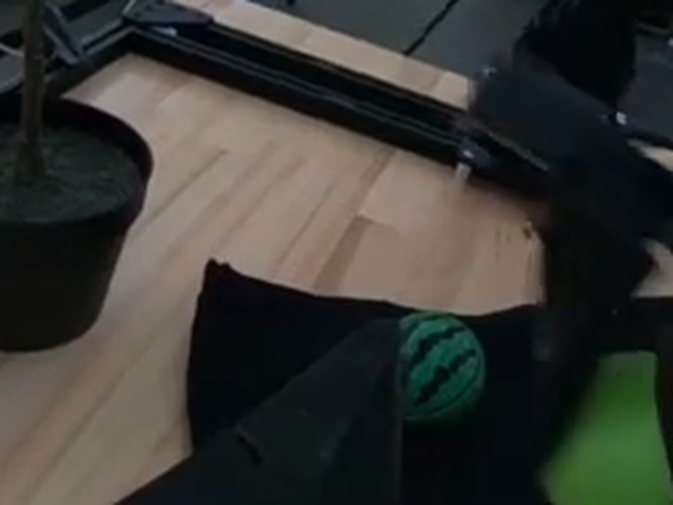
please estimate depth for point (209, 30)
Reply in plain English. Point (209, 30) appears at a camera distance of 812 mm.
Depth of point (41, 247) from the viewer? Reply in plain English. The camera sees point (41, 247) at a depth of 420 mm.
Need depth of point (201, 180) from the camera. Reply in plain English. The estimated depth of point (201, 180) from the camera is 638 mm.
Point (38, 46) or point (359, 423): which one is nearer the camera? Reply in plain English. Of point (359, 423) and point (38, 46), the one nearer the lens is point (359, 423).
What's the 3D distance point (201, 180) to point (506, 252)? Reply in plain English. Measured in 3D, the distance from point (201, 180) to point (506, 252) is 229 mm.
